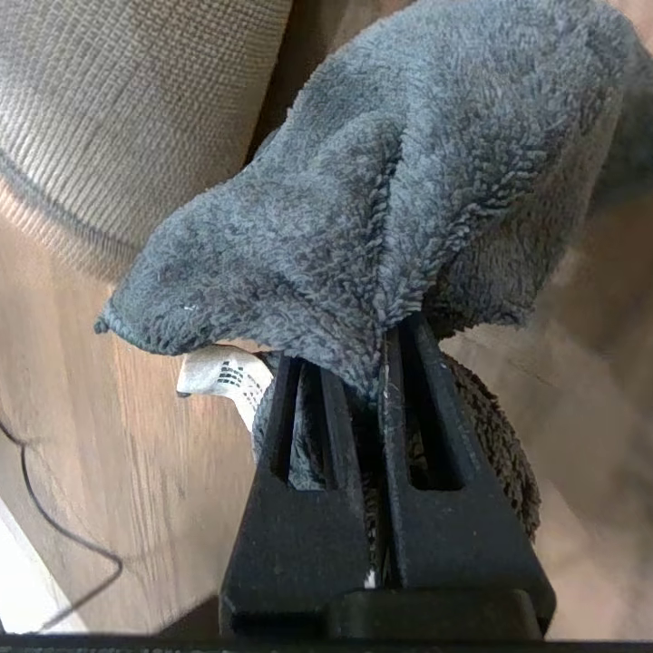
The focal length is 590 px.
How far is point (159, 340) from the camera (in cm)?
12.0
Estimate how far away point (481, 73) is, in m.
0.115
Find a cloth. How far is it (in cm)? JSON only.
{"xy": [480, 123], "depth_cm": 11.2}
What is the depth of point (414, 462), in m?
0.098
